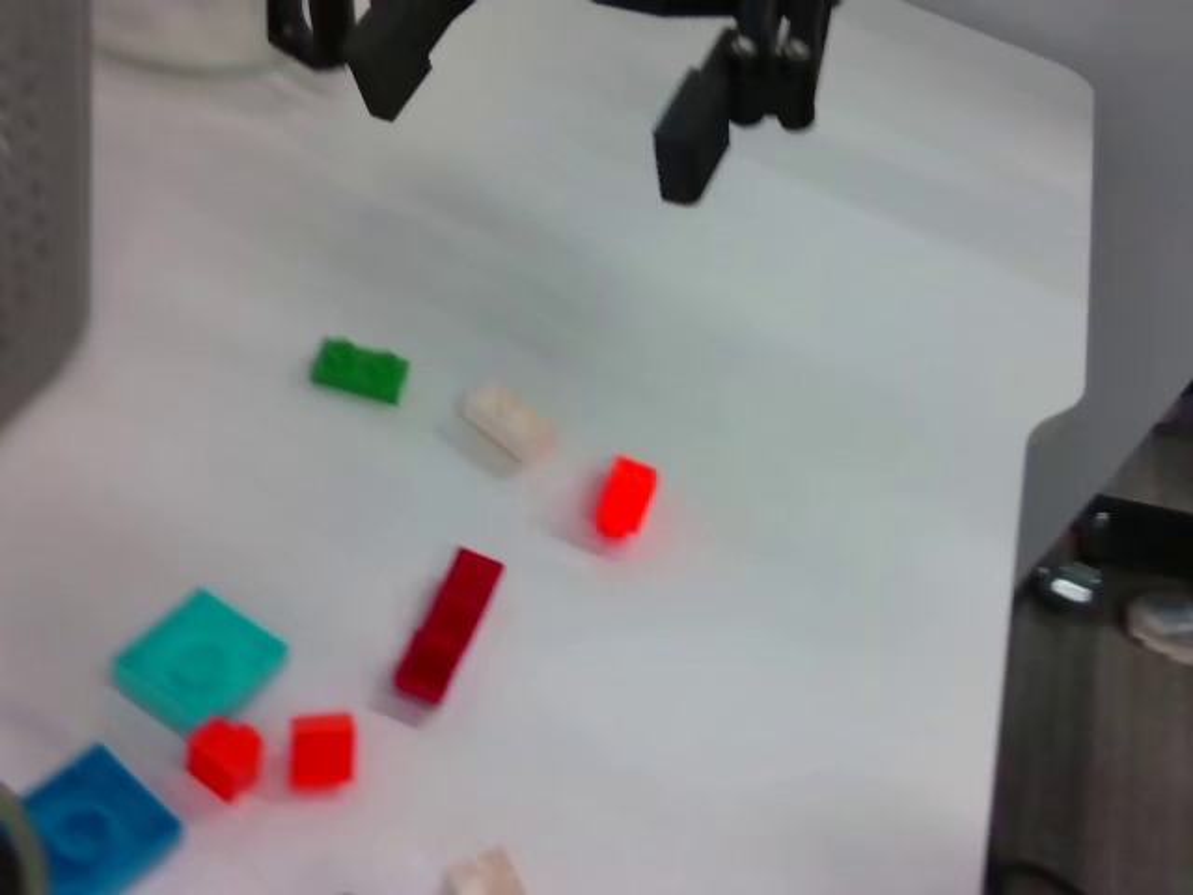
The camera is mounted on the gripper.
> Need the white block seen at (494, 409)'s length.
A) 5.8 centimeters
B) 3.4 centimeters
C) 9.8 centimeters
B
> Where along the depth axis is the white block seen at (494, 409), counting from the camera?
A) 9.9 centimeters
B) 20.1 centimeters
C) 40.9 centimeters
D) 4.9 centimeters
C
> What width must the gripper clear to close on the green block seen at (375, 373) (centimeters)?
1.6 centimeters.
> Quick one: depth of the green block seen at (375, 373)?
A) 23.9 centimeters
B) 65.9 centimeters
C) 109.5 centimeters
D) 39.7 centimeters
D
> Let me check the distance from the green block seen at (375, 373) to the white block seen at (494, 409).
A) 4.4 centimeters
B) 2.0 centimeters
A
